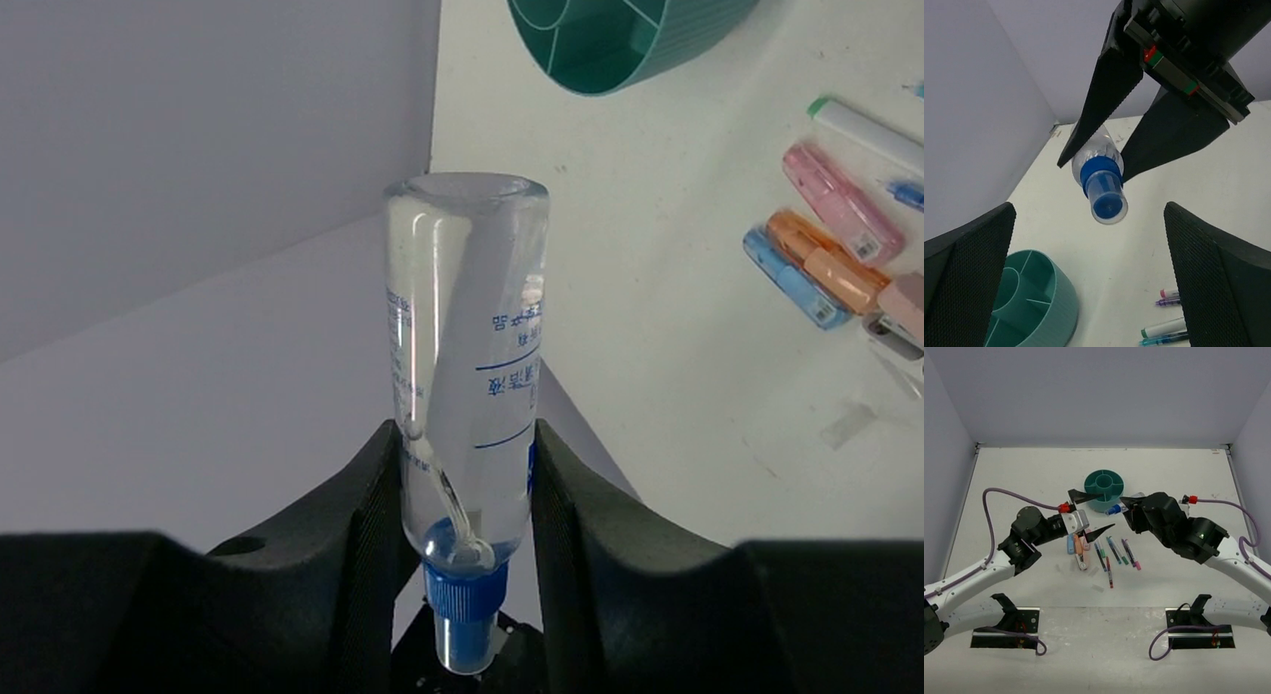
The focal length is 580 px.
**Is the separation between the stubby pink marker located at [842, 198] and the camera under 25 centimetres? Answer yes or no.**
no

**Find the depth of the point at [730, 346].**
~47.6 centimetres

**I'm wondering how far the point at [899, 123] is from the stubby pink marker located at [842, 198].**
~4.5 centimetres

